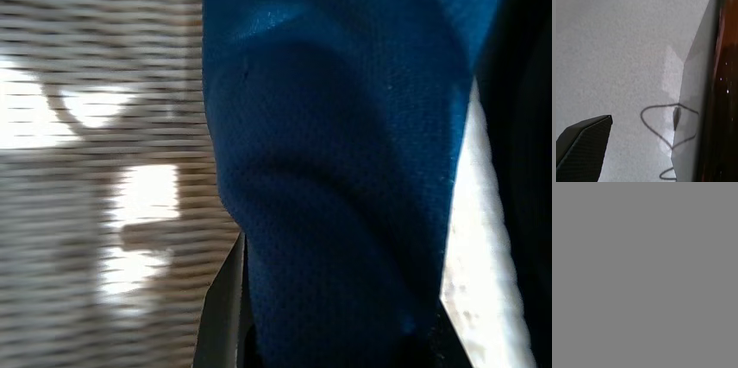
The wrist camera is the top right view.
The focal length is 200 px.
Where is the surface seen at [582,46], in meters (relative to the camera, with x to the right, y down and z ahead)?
(-0.214, -0.148, 0.695)

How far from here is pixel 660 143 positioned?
1.875ft

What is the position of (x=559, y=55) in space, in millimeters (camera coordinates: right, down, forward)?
(-295, -120, 712)

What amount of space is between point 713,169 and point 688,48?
46.6 centimetres

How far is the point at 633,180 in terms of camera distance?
572mm

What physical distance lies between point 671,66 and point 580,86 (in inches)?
11.96

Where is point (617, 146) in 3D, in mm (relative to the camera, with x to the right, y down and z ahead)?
(-90, 170, 602)

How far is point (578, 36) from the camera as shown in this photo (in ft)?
2.316

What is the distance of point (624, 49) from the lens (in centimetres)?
65.1

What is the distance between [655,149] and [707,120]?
39.5 cm

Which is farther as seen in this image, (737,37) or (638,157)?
(638,157)

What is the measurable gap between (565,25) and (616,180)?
0.548 meters

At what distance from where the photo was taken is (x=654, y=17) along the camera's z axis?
0.642 metres

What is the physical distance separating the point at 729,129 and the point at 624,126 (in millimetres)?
456

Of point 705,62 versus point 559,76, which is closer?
point 705,62

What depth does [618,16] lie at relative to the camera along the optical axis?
678mm

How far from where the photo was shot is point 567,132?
8.7cm

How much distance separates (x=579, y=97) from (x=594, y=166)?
1.970 ft

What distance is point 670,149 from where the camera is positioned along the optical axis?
0.563 meters

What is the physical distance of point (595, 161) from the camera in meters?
0.093

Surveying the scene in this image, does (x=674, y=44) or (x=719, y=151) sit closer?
(x=719, y=151)
